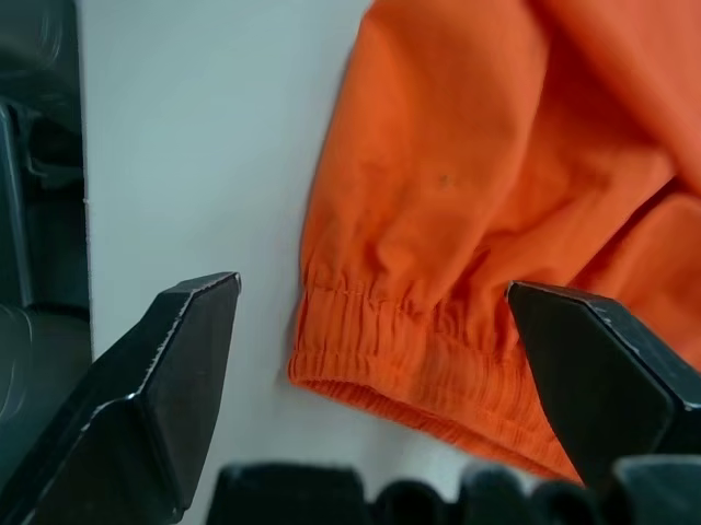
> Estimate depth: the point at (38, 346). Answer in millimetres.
318 millimetres
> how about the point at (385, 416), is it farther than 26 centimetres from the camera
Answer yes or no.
no
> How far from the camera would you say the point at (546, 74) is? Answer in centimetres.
13.9 centimetres
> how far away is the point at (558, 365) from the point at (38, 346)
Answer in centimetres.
36.1 centimetres
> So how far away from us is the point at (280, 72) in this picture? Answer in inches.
6.3 inches
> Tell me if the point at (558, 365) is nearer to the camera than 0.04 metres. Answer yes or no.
no
